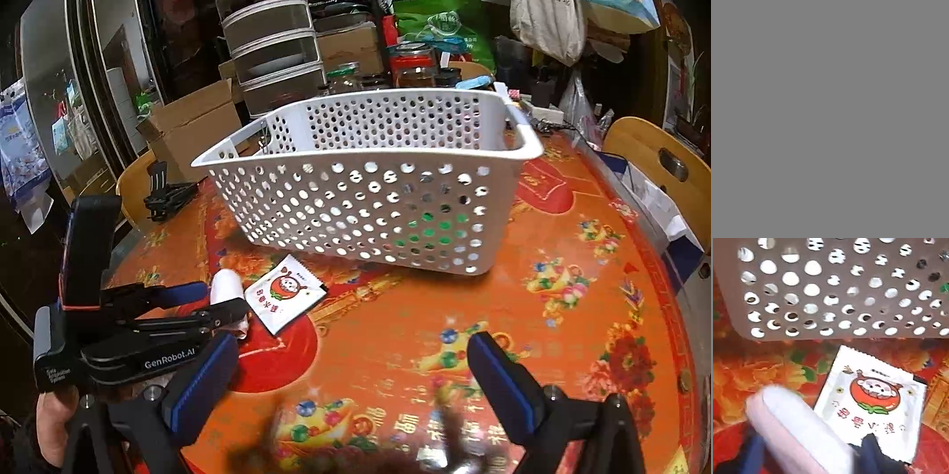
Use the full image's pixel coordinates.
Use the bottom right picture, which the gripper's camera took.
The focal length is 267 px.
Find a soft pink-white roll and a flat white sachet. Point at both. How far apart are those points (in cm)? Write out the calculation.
Soft pink-white roll: at (802, 447), depth ≈ 12.1 cm
Flat white sachet: at (871, 406), depth ≈ 15.6 cm
Offset across the image ≈ 4.3 cm
Depth offset = 15.6 - 12.1 = 3.5 cm
Straight-line distance = sqrt(offset across the image^2 + depth offset^2) = sqrt(4.3^2 + 3.5^2) = 5.5 cm
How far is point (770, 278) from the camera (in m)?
0.14
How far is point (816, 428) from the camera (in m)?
0.13
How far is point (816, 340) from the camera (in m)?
0.20
